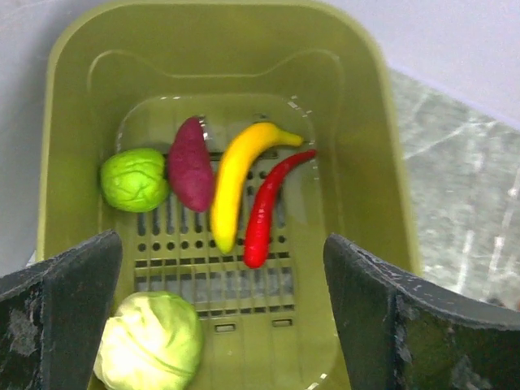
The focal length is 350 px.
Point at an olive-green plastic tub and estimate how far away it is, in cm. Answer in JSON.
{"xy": [240, 62], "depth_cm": 37.8}
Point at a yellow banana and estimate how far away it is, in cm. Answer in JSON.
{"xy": [261, 136], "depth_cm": 39.1}
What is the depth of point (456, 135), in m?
0.476
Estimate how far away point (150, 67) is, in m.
0.369
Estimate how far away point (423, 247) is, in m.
0.439
